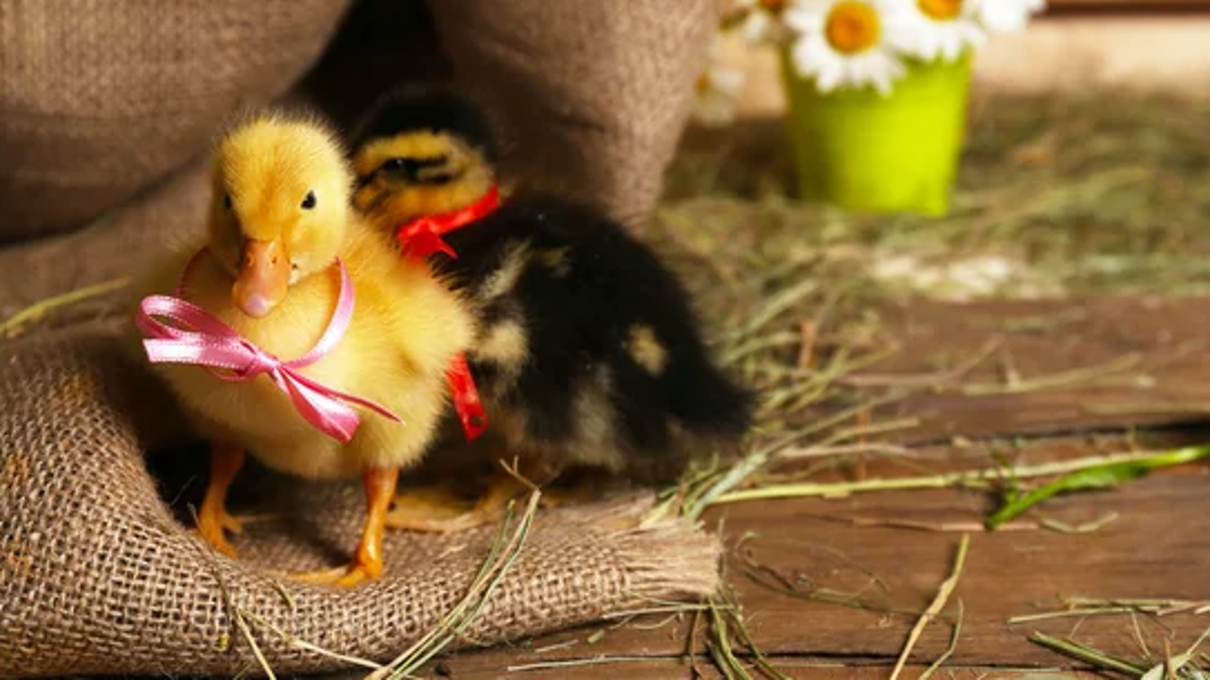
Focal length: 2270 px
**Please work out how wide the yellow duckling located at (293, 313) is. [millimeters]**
Around 86 millimeters across.

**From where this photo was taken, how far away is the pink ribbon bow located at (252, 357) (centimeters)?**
I'd estimate 61.2 centimeters.

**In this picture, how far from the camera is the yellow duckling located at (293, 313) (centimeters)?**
62.0 centimeters, roughly.

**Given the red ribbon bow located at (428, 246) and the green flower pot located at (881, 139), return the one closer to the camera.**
The red ribbon bow is closer to the camera.

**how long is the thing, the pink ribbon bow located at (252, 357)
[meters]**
Approximately 0.076 meters.

